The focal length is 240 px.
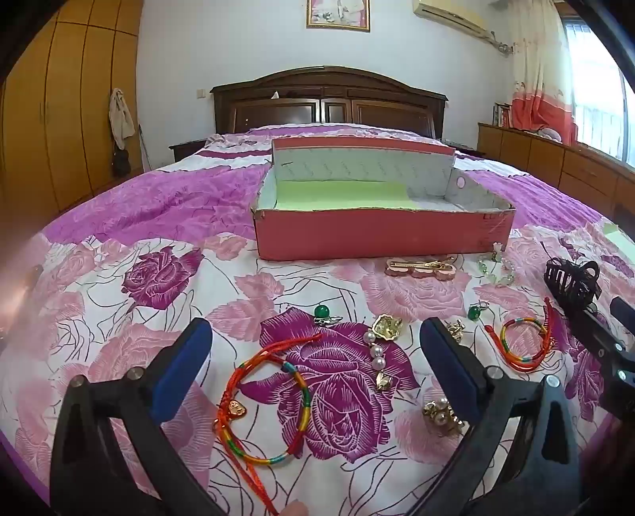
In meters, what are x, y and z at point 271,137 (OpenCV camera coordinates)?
(-0.248, -0.688, 1.319)

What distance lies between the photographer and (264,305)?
0.156 metres

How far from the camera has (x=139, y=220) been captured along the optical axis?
28.4 cm

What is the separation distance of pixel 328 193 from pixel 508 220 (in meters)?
0.232

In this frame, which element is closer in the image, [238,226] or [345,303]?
[345,303]

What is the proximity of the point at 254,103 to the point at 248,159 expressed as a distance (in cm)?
135.0

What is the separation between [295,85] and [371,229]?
1.999 metres

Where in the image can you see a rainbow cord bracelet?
(274, 401)

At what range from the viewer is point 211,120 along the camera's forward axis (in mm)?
1782

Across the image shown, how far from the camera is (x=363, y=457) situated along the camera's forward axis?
0.078m

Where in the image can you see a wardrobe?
[60, 119]

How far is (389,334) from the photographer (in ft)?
0.449

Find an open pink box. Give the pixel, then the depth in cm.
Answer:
(381,234), 19.4 cm

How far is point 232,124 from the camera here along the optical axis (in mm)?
1711

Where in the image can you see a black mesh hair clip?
(572, 282)

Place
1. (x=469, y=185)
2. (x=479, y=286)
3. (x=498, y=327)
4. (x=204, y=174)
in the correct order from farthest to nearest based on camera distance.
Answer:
1. (x=204, y=174)
2. (x=469, y=185)
3. (x=479, y=286)
4. (x=498, y=327)

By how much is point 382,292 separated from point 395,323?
0.030 m

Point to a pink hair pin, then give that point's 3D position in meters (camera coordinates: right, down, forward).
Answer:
(421,268), at (0.091, 0.013, 0.191)

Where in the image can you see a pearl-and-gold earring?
[381, 341]

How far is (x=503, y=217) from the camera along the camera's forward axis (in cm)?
19.1

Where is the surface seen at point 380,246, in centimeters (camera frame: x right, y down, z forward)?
(5.7, -0.6, 20.1)

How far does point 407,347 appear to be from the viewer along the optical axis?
129mm

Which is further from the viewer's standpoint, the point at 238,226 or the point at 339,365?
the point at 238,226
